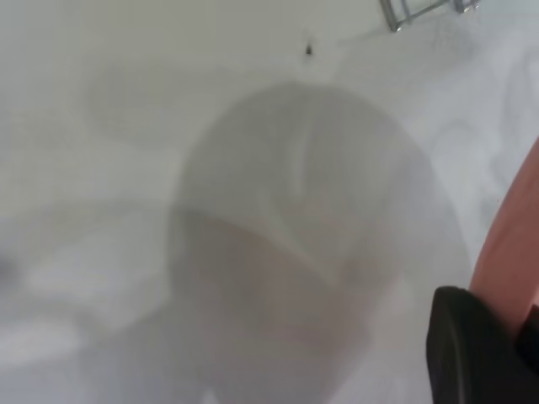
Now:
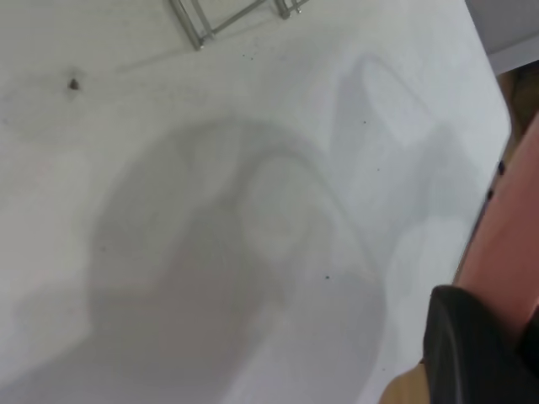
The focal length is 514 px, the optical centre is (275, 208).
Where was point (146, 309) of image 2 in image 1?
[343, 245]
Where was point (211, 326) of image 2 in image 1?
[387, 273]
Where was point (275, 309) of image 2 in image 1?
[434, 272]
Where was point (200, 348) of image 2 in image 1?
[378, 289]
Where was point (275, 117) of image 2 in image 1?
[447, 100]
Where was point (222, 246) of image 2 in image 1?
[399, 206]
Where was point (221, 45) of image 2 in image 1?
[411, 31]
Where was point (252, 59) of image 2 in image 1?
[433, 46]
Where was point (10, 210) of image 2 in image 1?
[264, 143]
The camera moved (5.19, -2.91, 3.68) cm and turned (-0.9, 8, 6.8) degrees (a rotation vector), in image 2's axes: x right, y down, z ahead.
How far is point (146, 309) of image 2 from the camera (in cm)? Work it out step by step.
Match in image 1: (343, 245)
Lens distortion: small
Without the rotation = (343, 245) rotated by (0.9, -8, -6.8) degrees = (274, 233)
Parallax in x = 274 − 146 = 128 px
Pixels from centre = 274 − 275 = -1 px
Depth = (focal length × move right − pixels from centre × move ahead) ÷ parallax = (514 × 5.19 − (-1) × 3.68) ÷ 128 = (2667.66 − (-3.68)) ÷ 128 = 2671.34 ÷ 128 = 20.9 cm
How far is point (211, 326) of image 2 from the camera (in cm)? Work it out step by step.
Match in image 1: (387, 273)
Lens distortion: small
Without the rotation = (387, 273) rotated by (0.9, -8, -6.8) degrees = (320, 254)
Parallax in x = 320 − 211 = 109 px
Pixels from centre = 320 − 275 = 45 px
Depth = (focal length × move right − pixels from centre × move ahead) ÷ parallax = (514 × 5.19 − 45 × 3.68) ÷ 109 = (2667.66 − 165.6) ÷ 109 = 2502.06 ÷ 109 = 23.0 cm
